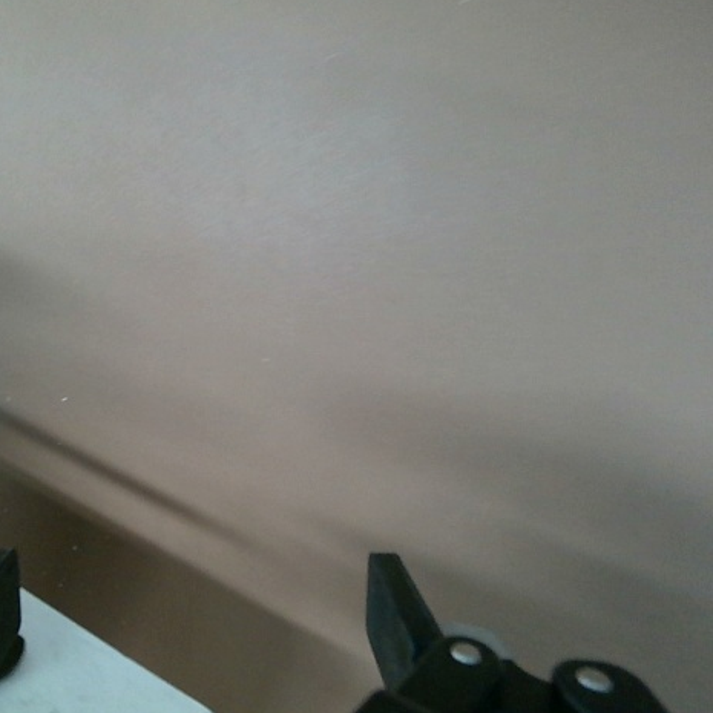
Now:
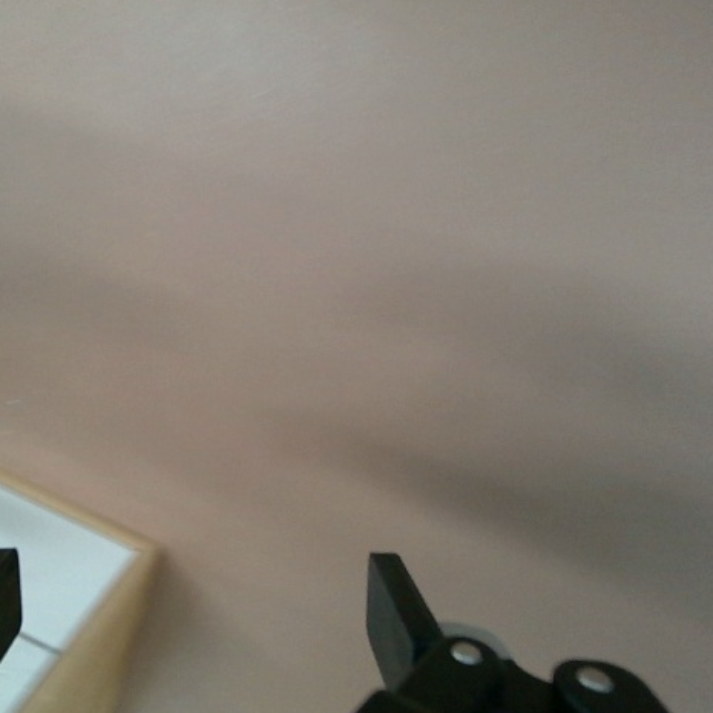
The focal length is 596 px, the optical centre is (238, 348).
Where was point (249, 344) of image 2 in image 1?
[385, 500]
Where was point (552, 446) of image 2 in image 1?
out of view
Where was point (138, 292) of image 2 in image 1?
[247, 427]
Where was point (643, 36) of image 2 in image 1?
out of view
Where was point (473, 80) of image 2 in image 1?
[694, 192]
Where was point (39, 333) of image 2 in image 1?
[119, 468]
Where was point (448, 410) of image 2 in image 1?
[663, 607]
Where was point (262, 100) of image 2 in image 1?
[418, 211]
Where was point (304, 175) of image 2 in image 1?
[467, 298]
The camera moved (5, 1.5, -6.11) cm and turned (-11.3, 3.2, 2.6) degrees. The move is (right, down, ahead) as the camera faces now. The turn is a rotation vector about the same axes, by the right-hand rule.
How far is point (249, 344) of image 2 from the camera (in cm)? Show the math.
In image 1: (385, 500)
Lens distortion: small
Without the rotation = (385, 500) rotated by (11.3, -3.2, -2.6) degrees = (350, 373)
Disparity in x = 350 − 249 = 101 px
Pixels from centre = 350 − 238 = 112 px
Depth = (focal length × move right − pixels from centre × move ahead) ÷ disparity = (596 × 5 − 112 × (-6.11)) ÷ 101 = (2980 − (-684.32)) ÷ 101 = 3664.32 ÷ 101 = 36.3 cm
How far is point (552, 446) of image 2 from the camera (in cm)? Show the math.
In image 1: out of view, so can't triangulate
Depth by eye ≈ 32.4 cm
